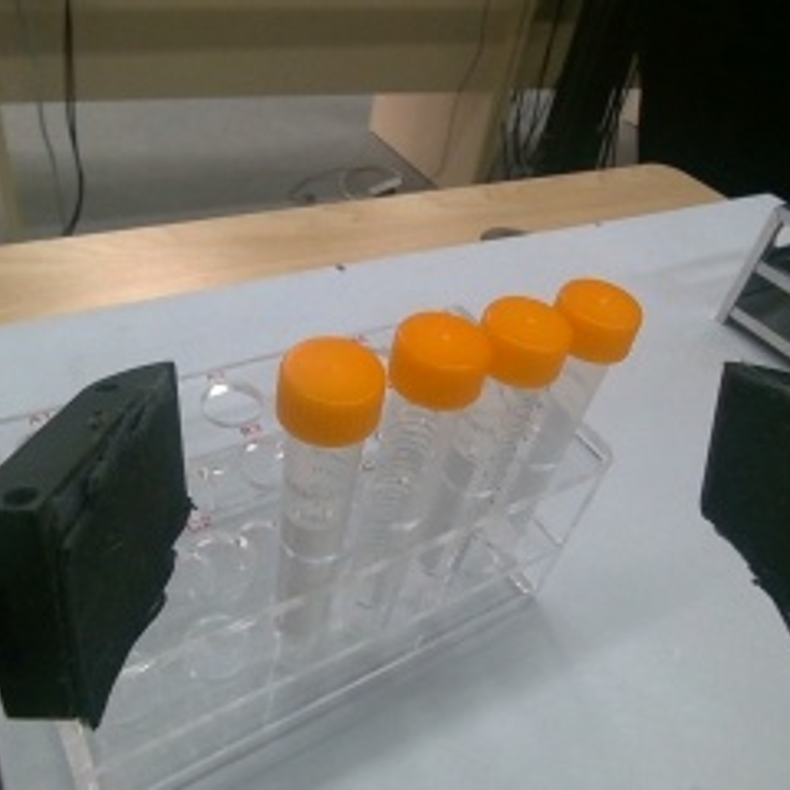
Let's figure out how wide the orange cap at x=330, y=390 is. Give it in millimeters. 20 mm
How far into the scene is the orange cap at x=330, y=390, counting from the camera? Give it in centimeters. Roughly 13.2 cm from the viewpoint.
